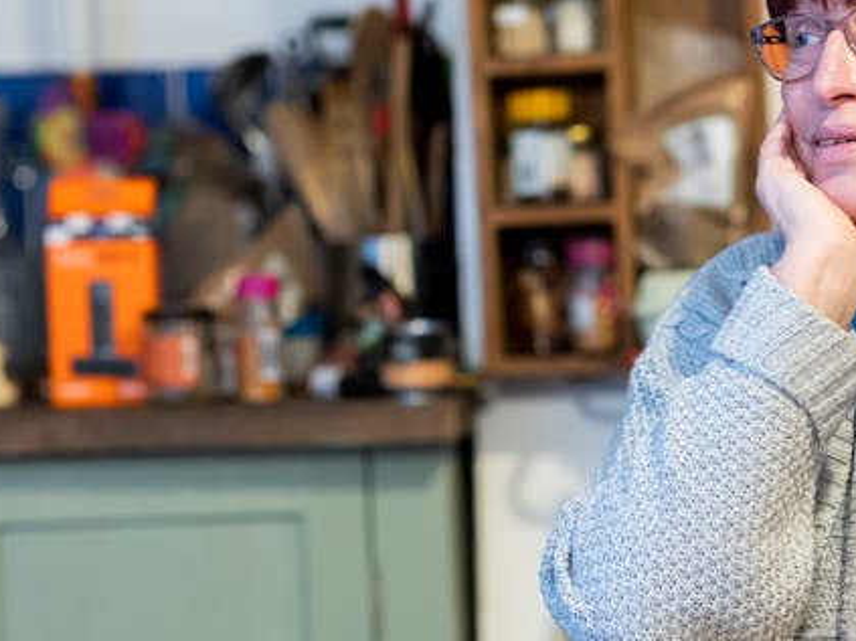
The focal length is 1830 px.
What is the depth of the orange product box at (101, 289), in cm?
246.7
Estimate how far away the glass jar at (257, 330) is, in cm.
238.9
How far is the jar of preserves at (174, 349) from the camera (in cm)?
238.1
